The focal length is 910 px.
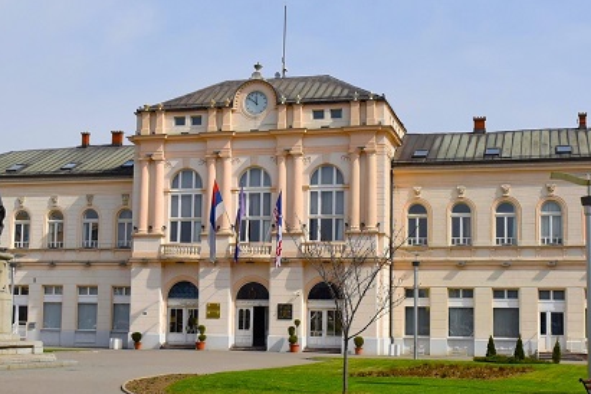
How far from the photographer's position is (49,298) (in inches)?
2129

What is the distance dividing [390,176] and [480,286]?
25.9 ft

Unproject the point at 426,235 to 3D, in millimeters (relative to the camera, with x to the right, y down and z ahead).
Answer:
(7233, 2135, 50850)

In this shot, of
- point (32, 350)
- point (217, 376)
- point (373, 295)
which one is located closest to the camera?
point (217, 376)

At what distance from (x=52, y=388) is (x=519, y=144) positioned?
1426 inches

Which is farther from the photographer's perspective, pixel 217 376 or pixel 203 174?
pixel 203 174

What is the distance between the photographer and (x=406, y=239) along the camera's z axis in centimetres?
5072

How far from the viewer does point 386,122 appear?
49486 mm

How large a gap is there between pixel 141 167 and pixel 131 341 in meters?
9.93

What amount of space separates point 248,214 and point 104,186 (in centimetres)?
985

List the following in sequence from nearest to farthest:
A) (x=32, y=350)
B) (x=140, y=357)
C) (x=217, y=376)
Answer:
(x=217, y=376), (x=32, y=350), (x=140, y=357)

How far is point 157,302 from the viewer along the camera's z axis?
1974 inches

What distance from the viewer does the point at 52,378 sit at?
84.7ft

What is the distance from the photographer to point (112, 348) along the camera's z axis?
48758 millimetres

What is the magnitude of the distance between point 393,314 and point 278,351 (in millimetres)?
7037

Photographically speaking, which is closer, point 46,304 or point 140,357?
point 140,357

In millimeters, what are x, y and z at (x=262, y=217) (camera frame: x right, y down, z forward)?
(-1853, 1171, 50566)

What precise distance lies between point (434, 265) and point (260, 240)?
9.61m

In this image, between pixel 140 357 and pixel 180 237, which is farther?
pixel 180 237

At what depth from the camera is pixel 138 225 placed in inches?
2029

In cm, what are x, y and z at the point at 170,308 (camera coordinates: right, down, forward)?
(-704, 627, 5066)

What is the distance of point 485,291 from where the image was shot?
49.1 meters

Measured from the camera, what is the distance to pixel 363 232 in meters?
47.7
